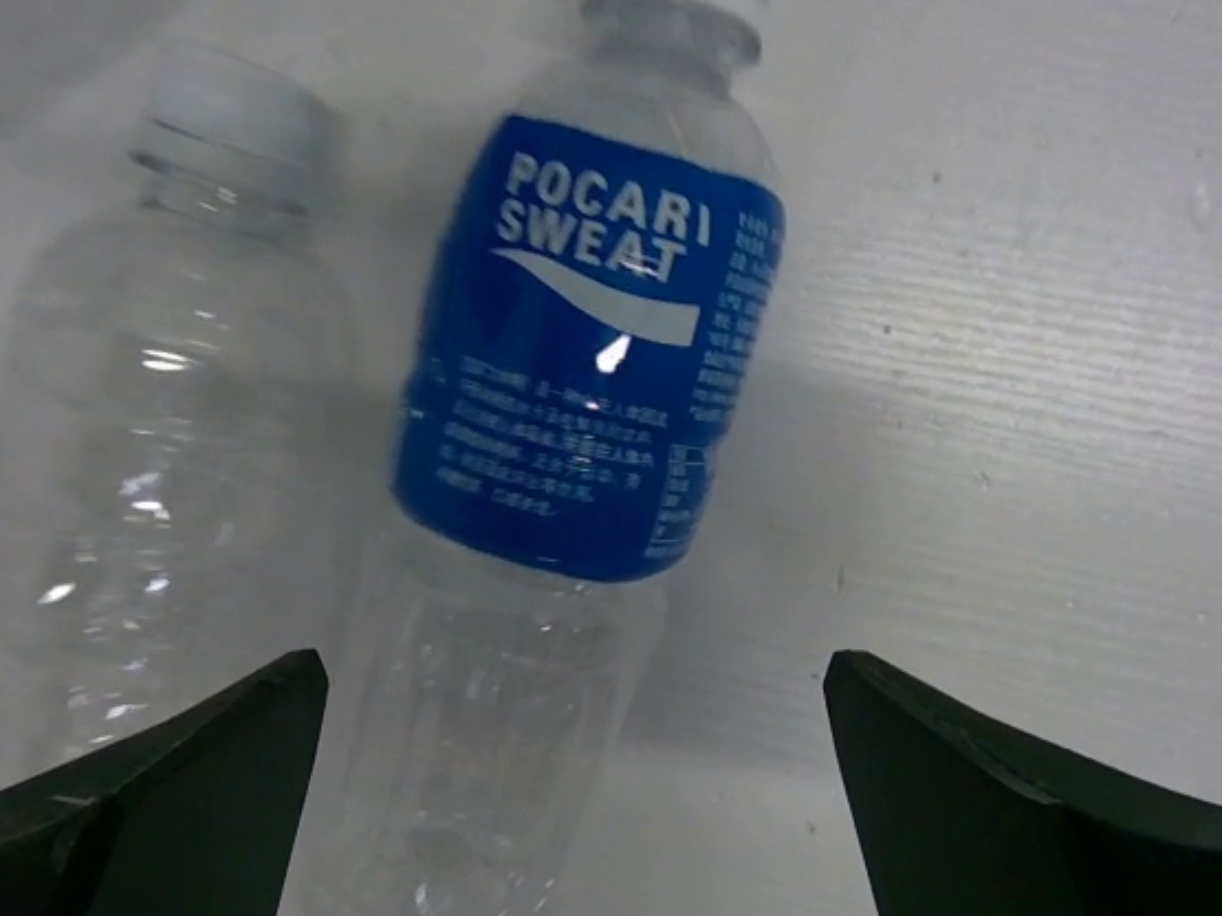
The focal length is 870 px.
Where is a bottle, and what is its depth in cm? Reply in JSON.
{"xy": [608, 254], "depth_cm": 13.5}
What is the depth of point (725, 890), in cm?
22.7
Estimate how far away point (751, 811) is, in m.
0.220
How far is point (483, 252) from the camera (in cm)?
13.8
